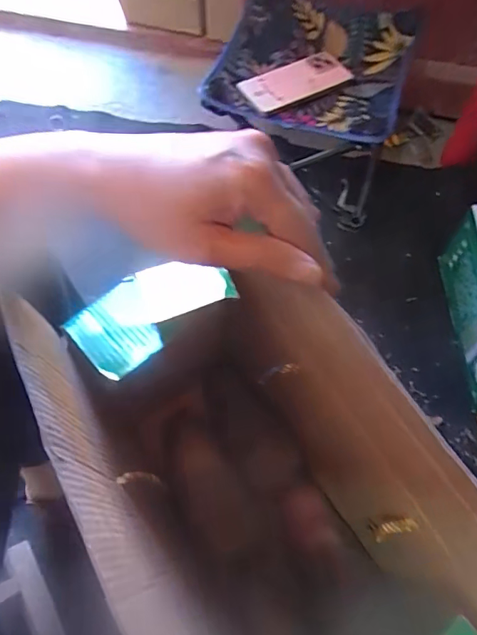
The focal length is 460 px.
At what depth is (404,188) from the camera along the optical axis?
800mm

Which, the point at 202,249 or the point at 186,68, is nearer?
the point at 202,249

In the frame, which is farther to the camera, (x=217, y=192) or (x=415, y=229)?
(x=415, y=229)

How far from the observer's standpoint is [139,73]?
100.9 centimetres

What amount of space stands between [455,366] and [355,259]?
0.233 metres

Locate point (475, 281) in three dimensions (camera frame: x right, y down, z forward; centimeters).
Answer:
(32.8, -5.0, 63.6)

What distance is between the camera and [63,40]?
0.980 m

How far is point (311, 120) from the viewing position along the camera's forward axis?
0.649 metres

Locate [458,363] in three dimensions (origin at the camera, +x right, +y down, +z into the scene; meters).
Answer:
(0.328, 0.069, 0.680)

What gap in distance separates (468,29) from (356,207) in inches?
13.22

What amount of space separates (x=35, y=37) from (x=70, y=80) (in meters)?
0.111

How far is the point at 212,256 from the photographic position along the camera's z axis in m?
0.225

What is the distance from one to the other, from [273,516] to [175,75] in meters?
0.912

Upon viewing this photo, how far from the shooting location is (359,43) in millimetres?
717

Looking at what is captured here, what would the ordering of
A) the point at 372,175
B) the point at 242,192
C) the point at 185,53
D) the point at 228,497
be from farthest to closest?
the point at 185,53, the point at 372,175, the point at 228,497, the point at 242,192

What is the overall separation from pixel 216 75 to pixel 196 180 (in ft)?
1.878

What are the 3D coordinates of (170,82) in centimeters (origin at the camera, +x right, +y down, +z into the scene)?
(-14.8, -50.6, 101.0)

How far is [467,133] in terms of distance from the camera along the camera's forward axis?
0.790 meters

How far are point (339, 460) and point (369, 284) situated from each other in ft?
1.428

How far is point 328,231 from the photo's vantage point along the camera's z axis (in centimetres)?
78.6

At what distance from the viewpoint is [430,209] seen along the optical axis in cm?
78.4

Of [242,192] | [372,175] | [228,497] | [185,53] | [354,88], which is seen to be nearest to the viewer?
[242,192]

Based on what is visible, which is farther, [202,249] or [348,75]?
[348,75]
